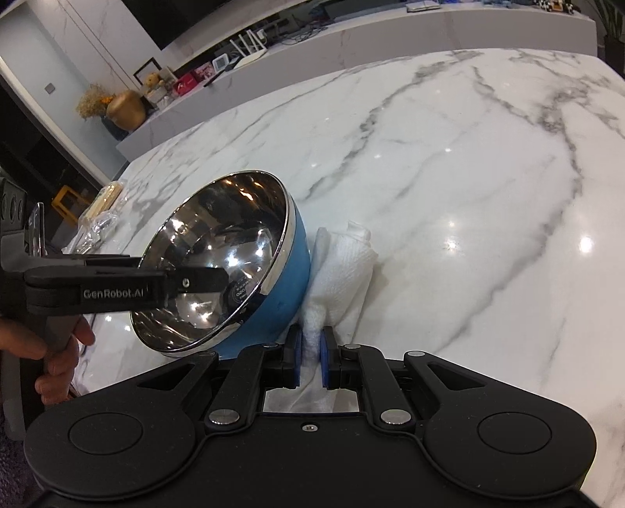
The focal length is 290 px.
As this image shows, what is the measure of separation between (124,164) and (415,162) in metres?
2.90

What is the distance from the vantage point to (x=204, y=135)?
0.49 metres

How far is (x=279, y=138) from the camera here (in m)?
0.34

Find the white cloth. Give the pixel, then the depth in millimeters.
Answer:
(340, 274), 140 millimeters

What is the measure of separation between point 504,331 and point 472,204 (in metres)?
0.09

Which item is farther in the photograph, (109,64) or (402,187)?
(109,64)

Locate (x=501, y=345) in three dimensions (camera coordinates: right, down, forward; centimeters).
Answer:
(9.7, 4.0, 12.4)

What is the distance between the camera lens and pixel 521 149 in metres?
0.18

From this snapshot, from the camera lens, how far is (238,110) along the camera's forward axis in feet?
1.58

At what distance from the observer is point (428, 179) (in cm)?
20.3

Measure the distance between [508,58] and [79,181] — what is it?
3.23 m

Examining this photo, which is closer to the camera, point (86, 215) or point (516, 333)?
point (516, 333)

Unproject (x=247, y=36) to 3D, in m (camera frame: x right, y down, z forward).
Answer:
(-0.368, -1.281, 1.227)

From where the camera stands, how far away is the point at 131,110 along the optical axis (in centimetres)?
169.8

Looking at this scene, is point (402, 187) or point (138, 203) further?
point (138, 203)

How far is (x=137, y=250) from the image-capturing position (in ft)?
1.15

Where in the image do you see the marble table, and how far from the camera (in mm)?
(469, 176), 188 mm

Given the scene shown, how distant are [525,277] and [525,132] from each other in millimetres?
146

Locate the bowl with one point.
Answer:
[234,266]

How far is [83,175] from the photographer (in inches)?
79.78
